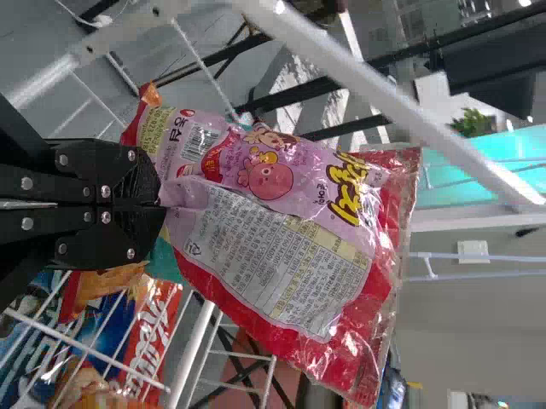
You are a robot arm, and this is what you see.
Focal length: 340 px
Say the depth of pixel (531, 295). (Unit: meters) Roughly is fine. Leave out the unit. 1.3
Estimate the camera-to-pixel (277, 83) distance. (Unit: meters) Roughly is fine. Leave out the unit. 2.7
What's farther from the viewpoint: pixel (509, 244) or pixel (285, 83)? pixel (285, 83)
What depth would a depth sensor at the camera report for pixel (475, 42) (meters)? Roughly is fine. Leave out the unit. 1.5
